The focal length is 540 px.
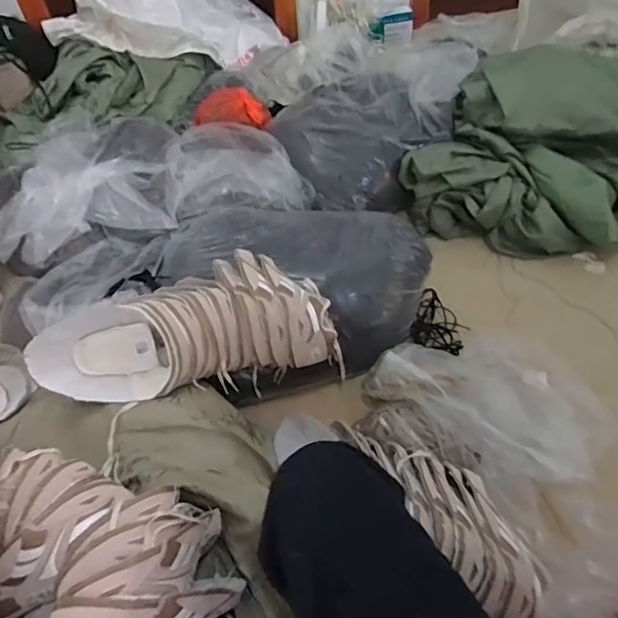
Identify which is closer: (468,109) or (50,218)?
(50,218)

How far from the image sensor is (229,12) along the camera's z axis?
1847 millimetres

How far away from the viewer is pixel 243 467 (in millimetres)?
840

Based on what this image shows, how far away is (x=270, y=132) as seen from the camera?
60.00 inches

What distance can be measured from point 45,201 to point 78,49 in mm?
680

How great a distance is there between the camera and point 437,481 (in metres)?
0.883

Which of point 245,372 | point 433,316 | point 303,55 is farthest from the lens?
point 303,55

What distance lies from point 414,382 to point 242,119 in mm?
926

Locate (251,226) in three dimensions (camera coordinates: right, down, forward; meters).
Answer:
(-0.126, -0.181, 1.197)

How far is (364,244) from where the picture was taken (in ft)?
3.689

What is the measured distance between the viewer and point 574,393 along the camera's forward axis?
1.053 m

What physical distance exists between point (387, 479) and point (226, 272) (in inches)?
21.13

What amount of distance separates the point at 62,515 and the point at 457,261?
1065 millimetres

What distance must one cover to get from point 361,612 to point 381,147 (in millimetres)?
1102

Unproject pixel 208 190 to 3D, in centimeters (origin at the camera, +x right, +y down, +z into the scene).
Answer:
(-23.6, -27.9, 127.1)

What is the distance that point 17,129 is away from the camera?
5.312 feet

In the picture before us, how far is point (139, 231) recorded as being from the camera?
1264mm

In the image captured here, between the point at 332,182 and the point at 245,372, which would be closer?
the point at 245,372

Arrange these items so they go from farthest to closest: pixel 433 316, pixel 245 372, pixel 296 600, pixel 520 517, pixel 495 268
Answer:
pixel 495 268, pixel 433 316, pixel 245 372, pixel 520 517, pixel 296 600

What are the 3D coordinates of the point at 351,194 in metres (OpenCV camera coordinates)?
(0.107, -0.285, 1.346)

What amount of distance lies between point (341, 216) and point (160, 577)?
2.553 ft

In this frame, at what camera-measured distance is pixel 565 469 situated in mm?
893
